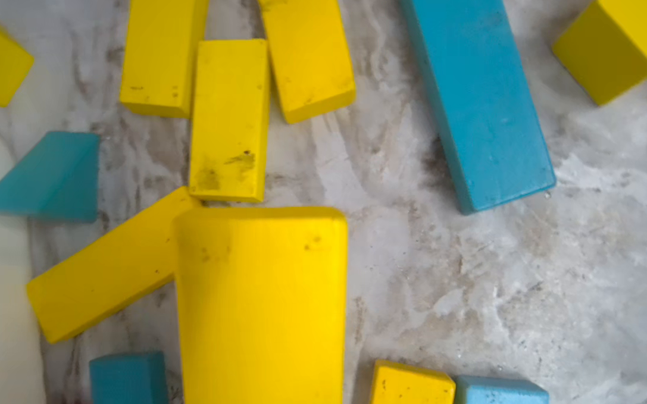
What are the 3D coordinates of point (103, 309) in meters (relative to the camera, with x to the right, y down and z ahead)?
(-0.097, 0.044, 0.160)

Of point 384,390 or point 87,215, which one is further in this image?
point 87,215

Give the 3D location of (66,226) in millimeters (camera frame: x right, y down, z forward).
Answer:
(-127, 11, 183)

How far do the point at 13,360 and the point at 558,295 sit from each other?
0.226 metres

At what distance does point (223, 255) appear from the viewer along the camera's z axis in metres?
0.059

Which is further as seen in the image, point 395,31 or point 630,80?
point 395,31

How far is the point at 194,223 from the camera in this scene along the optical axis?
0.059 metres

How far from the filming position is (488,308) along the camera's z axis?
0.557 ft

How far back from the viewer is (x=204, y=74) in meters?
0.176

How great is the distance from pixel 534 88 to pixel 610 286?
0.257 feet

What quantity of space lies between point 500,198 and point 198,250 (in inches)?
5.27

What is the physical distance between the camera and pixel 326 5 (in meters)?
0.177

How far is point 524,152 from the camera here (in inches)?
6.47

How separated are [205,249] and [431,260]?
13.2 cm

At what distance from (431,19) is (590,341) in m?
0.131

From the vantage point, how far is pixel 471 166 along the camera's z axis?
0.165 meters

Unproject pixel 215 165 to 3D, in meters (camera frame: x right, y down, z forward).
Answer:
(-0.046, -0.013, 0.169)

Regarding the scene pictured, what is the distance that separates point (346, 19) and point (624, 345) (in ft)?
0.546

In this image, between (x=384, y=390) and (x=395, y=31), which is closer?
(x=384, y=390)

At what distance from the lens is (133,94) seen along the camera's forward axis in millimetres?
176

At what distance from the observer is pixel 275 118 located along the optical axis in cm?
18.6
